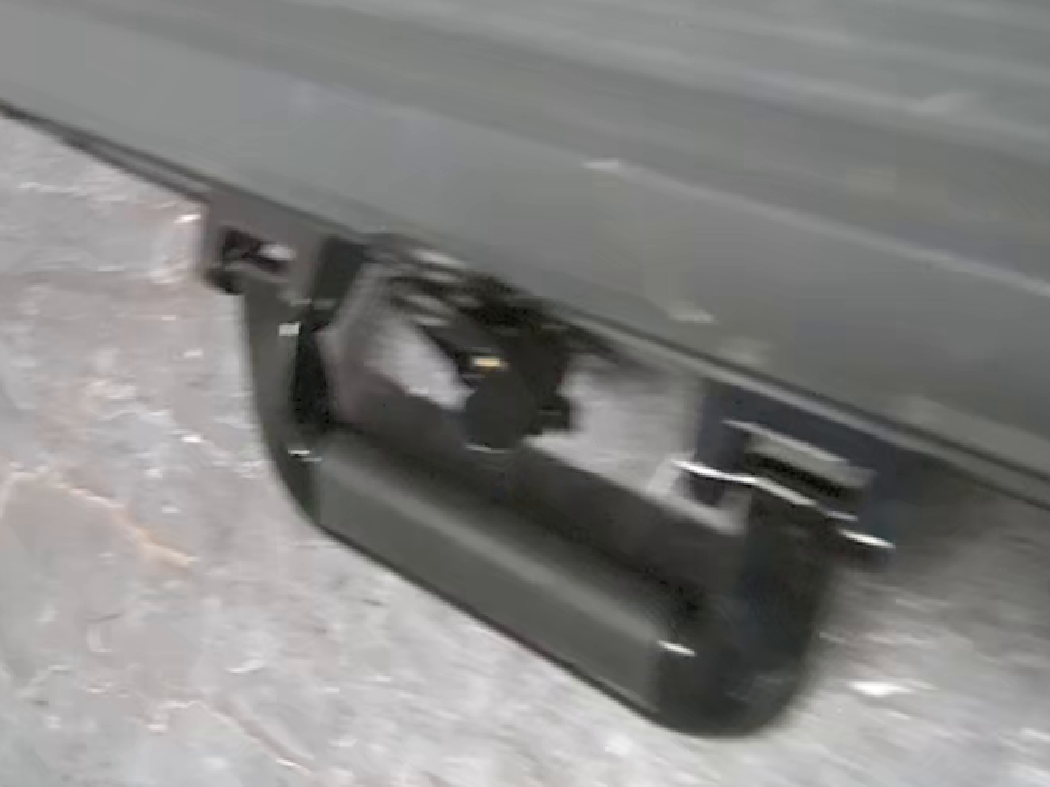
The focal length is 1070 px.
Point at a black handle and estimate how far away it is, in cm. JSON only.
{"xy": [673, 612], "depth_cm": 19.3}
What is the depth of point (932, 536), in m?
0.194
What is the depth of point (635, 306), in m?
0.119
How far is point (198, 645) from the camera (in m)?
0.275
